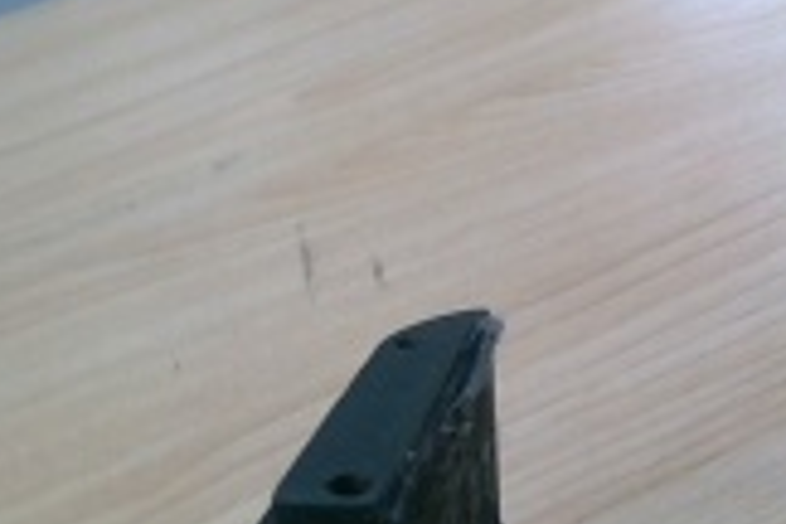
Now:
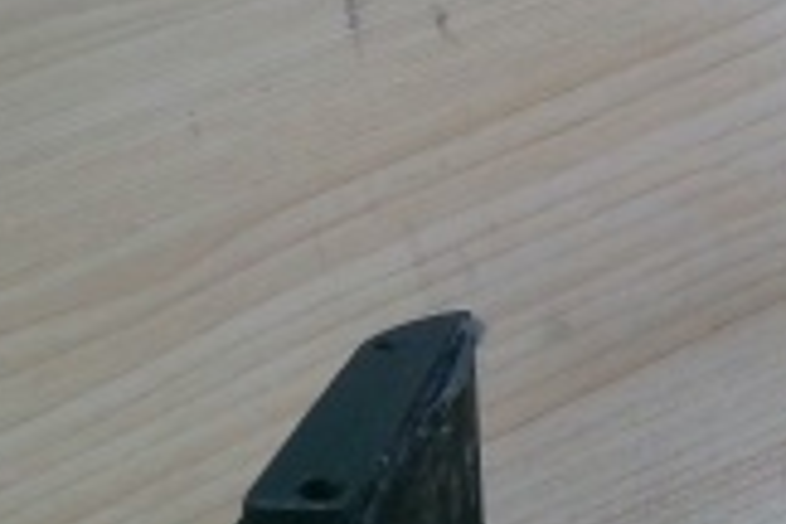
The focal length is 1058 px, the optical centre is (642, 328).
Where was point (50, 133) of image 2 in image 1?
[59, 373]
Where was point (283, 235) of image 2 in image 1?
[244, 454]
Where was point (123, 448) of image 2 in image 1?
out of view
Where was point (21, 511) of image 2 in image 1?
out of view
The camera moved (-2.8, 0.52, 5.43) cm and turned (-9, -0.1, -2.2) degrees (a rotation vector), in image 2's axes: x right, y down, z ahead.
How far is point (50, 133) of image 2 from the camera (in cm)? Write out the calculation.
In image 1: (59, 373)
Lens distortion: small
With the camera's turn undone = (59, 373) rotated by (9, 0.1, 2.2) degrees = (59, 184)
Shift in y = 184 − 133 = 51 px
Pixels from centre = 184 − 328 = -144 px
Depth = (focal length × move down − pixels from centre × move ahead) / shift = (1058 × 0.52 − (-144) × 5.43) / 51 = (550.16 − (-781.92)) / 51 = 1332.08 / 51 = 26.1 cm
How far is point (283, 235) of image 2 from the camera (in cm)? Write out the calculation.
In image 1: (244, 454)
Lens distortion: small
With the camera's turn undone = (244, 454) rotated by (9, 0.1, 2.2) degrees = (247, 272)
Shift in y = 272 − 235 = 37 px
Pixels from centre = 272 − 328 = -56 px
Depth = (focal length × move down − pixels from centre × move ahead) / shift = (1058 × 0.52 − (-56) × 5.43) / 37 = (550.16 − (-304.08)) / 37 = 854.24 / 37 = 23.1 cm
